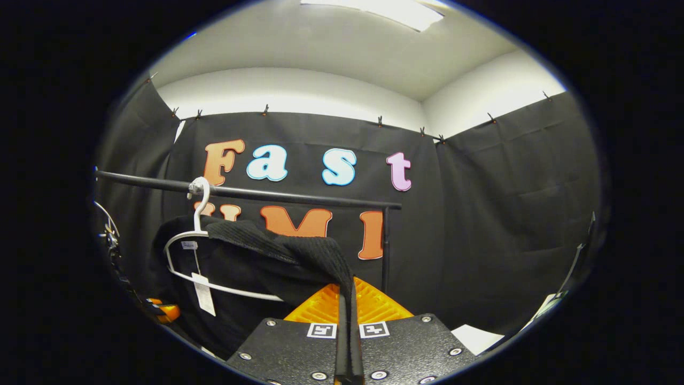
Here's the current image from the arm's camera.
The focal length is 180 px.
Report the depth value at point column 379, row 265. Looks like 0.966 metres.
Let me know the depth of point column 418, row 266. Estimated at 1.046 metres.
Tell me if point column 466, row 158 is beyond 2 metres from the camera. True or false? false
So how far is point column 207, row 139 from point column 418, row 266? About 1.854 metres, straight-line.
Next: point column 207, row 139 or point column 366, row 69, which is closer to the camera? It looks like point column 207, row 139 is nearer.
Please report the distance between the lens and point column 396, row 260. I'd say 1.010 metres.
